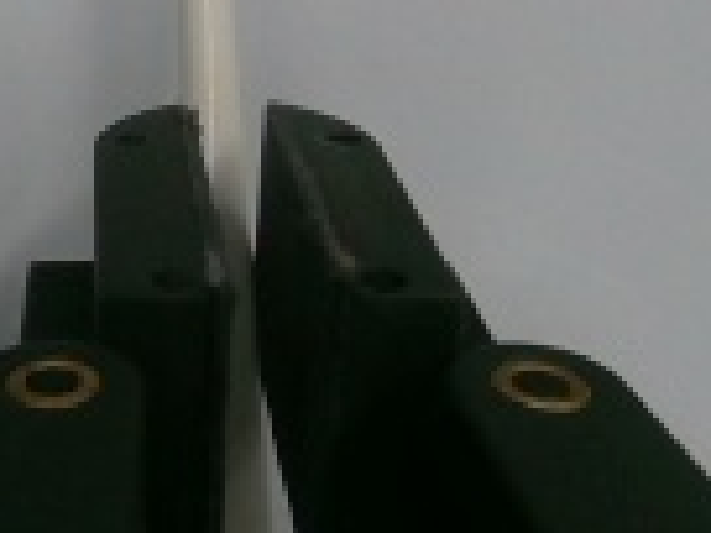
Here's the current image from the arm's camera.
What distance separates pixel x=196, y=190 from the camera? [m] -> About 0.087 metres.
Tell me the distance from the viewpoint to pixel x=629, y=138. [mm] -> Maybe 154 millimetres.
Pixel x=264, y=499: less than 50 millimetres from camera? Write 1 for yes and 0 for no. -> 0
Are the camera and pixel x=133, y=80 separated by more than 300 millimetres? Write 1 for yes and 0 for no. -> 0
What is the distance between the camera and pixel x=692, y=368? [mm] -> 142 millimetres or so.
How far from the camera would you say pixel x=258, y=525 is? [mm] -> 92 millimetres, roughly.
